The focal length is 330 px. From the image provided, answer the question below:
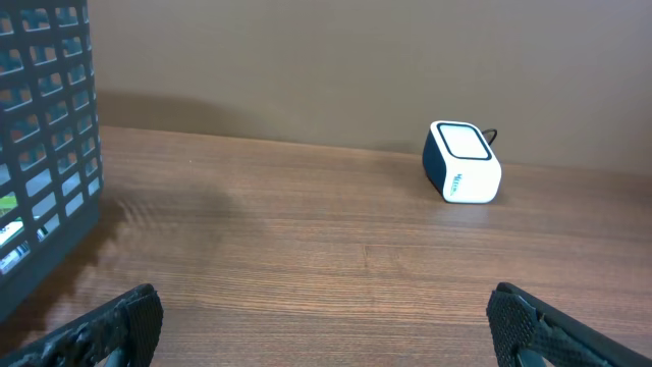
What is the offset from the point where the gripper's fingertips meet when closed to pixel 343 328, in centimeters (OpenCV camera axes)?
(1.6, 9.2, 19.2)

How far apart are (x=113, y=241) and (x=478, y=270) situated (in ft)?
1.311

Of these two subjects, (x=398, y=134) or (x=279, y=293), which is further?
(x=398, y=134)

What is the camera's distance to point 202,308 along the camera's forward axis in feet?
0.946

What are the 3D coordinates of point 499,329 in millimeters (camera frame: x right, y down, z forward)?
(47, 40, 89)

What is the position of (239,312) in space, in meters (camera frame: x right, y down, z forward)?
(-0.076, 0.112, 0.290)

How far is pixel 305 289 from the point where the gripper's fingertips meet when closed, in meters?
0.237

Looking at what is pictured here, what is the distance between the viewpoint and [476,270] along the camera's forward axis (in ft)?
1.220

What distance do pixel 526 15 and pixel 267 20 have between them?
0.419 meters

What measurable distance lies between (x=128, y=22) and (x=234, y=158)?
27.4cm

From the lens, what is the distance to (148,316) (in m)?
0.089

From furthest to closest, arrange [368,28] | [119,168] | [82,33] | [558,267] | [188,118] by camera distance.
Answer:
1. [188,118]
2. [368,28]
3. [119,168]
4. [558,267]
5. [82,33]

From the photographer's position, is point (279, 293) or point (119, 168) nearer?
point (279, 293)

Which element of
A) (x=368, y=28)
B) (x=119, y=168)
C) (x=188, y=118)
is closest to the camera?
(x=119, y=168)

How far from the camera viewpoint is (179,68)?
0.564 m

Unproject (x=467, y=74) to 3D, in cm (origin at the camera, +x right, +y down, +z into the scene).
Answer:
(24.7, -19.2, 57.8)

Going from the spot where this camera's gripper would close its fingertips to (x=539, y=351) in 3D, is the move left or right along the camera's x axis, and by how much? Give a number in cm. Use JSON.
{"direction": "right", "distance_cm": 5.0}

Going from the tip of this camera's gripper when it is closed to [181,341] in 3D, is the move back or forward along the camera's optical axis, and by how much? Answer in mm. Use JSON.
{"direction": "forward", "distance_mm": 165}

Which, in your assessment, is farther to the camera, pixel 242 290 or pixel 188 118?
pixel 188 118

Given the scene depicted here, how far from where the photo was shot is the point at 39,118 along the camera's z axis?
259 mm

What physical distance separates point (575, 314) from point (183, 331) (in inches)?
14.73

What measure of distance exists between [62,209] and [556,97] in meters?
0.752

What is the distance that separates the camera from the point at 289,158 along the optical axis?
1.847 feet

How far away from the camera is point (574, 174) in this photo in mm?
648

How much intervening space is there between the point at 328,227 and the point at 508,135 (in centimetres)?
44.4

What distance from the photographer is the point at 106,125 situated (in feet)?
1.993

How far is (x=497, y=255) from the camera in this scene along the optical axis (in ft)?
1.313
